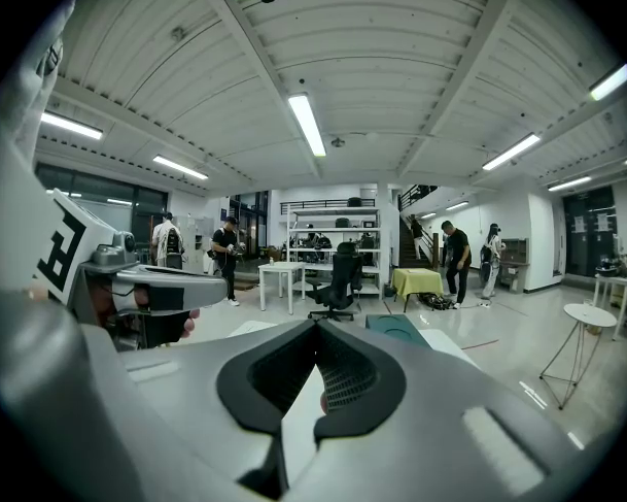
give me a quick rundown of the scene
It's a large indoor workspace with a white ceiling, strip lights and a shiny pale floor, seen past a gripper in the foreground. There's a shelving unit and an office chair in the middle, plus a few tables, one with a yellow cover. Several people are standing around the room, and there's a staircase at the back.
ok so the surface at column 379, row 147 and the container @ column 395, row 326, which one is further away from the camera in this shot
Tell me briefly.
The surface at column 379, row 147 is the farther one.
What's the depth of the surface at column 355, row 158 in this frame? Tell me briefly.
Looks like 2.86m.
Compare the depth of the surface at column 367, row 309 and the surface at column 385, row 287; which is closer to the camera? Tell me briefly.
Pretty sure it's the surface at column 367, row 309.
Which of the two, the surface at column 352, row 149 or the surface at column 347, row 251, is further from the camera? Tell me briefly.
It's the surface at column 352, row 149.
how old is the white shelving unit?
I can't tell the shelving unit's age from a photo.
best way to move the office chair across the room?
Push it by the backrest.
